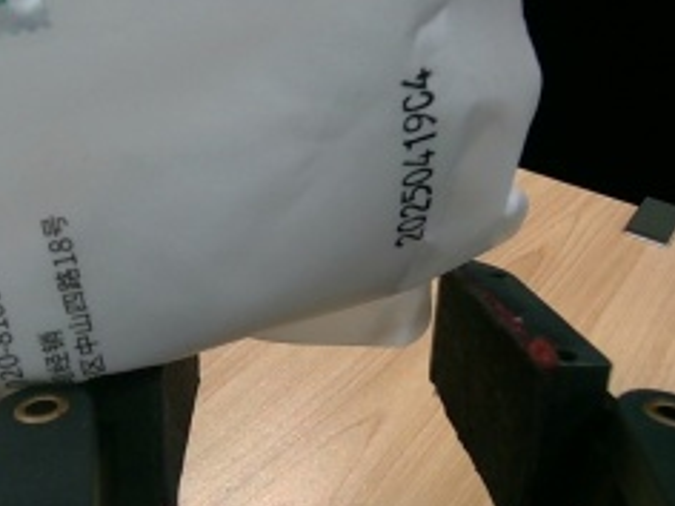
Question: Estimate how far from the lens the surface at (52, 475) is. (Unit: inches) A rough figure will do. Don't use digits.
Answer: Two inches.

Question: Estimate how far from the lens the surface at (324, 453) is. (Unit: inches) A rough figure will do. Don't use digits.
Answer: Eight inches.

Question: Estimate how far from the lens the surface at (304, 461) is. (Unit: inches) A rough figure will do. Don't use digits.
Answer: Eight inches.

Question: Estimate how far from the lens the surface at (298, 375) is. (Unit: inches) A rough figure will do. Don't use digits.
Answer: Nine inches.

